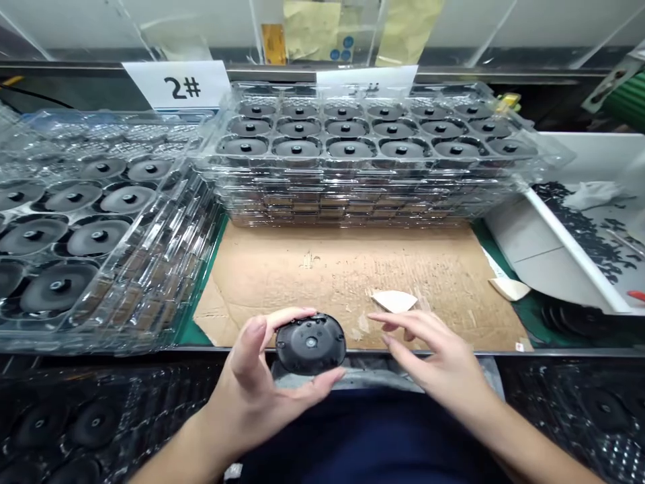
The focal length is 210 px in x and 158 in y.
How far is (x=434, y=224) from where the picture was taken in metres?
0.436

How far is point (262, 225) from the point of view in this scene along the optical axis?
1.349 ft

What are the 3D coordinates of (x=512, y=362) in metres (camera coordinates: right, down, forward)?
(0.391, 0.331, 0.459)

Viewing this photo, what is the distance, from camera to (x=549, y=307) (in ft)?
1.117

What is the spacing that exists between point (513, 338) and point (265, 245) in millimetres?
441

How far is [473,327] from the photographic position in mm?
340

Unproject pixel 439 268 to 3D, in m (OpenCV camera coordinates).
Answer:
(0.208, 0.063, 0.390)

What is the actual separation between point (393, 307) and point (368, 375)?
134mm

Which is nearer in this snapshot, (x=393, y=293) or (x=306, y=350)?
(x=306, y=350)

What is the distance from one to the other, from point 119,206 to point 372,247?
0.391m

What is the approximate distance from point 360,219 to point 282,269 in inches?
7.62

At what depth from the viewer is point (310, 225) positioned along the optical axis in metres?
0.424

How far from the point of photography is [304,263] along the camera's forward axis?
0.376 m

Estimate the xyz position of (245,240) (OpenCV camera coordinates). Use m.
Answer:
(-0.152, -0.003, 0.397)

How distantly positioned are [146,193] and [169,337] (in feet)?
0.842

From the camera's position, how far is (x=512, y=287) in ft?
1.208

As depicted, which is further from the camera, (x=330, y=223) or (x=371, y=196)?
(x=330, y=223)

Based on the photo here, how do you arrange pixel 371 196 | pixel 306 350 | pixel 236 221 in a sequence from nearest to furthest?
pixel 306 350
pixel 371 196
pixel 236 221

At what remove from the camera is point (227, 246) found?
38.7cm

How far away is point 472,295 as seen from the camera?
0.367 meters

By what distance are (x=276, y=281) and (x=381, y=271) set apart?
186mm

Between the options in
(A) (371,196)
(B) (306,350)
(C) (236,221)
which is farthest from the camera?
(C) (236,221)
